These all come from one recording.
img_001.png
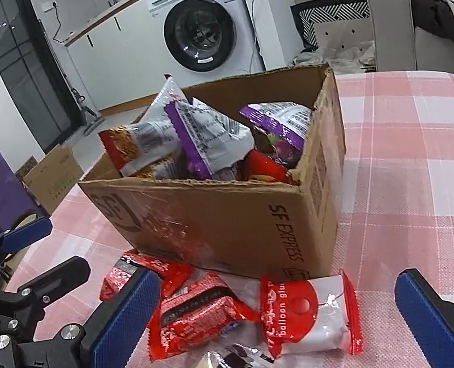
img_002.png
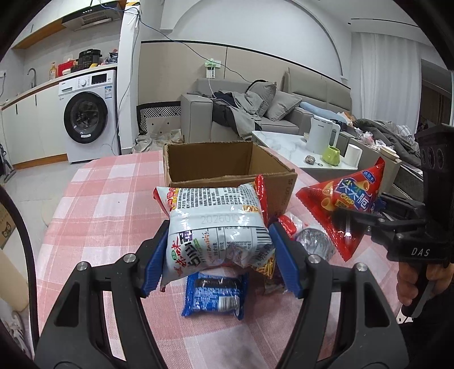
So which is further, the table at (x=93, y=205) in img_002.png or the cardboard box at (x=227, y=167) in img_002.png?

cardboard box

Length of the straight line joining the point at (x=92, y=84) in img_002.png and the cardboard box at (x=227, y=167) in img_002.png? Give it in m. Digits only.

2.119

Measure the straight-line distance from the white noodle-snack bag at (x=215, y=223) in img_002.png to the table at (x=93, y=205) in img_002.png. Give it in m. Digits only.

0.467

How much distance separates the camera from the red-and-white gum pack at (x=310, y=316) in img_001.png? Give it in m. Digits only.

0.182

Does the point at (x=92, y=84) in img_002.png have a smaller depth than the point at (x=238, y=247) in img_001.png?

No.

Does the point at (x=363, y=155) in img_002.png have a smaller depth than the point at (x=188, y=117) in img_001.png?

No.

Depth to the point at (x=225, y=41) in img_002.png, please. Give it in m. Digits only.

2.269

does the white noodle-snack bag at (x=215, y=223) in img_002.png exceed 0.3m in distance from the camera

No.

